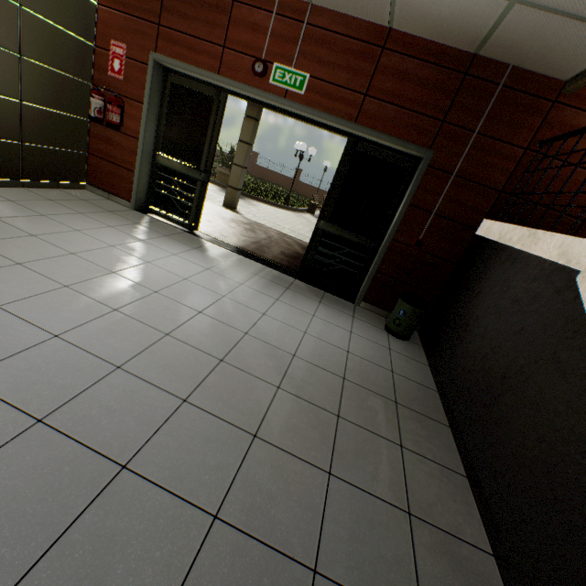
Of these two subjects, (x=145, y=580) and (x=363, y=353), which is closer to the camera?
(x=145, y=580)

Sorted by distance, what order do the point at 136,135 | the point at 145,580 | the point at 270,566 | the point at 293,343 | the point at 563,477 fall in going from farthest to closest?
the point at 136,135 → the point at 293,343 → the point at 563,477 → the point at 270,566 → the point at 145,580

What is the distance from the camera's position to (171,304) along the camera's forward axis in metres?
2.81

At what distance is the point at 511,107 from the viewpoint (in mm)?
3359

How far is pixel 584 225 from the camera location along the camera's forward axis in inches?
139

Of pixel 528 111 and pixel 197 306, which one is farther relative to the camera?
pixel 528 111

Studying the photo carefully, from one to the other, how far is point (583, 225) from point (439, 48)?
8.89 feet

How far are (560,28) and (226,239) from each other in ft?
15.0

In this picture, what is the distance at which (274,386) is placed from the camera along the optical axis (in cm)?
227

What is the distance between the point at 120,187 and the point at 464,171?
17.1 feet

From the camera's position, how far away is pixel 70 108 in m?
4.33

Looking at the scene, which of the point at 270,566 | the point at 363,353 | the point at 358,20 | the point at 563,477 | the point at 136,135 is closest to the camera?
the point at 270,566

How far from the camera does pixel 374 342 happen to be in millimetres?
3559

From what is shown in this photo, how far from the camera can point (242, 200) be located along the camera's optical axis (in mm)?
13398

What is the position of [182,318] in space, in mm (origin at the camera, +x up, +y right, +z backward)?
(-229, -1005, -2668)

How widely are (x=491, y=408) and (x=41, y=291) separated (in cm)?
370

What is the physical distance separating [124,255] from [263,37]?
128 inches

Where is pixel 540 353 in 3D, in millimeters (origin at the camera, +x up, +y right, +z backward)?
(-430, 1750, -2070)

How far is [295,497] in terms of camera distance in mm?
1562

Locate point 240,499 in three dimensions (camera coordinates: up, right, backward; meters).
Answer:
(-1.03, -0.26, -1.46)

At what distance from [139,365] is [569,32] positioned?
4.37 metres

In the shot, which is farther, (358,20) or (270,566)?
(358,20)

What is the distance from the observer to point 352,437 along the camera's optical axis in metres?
2.08
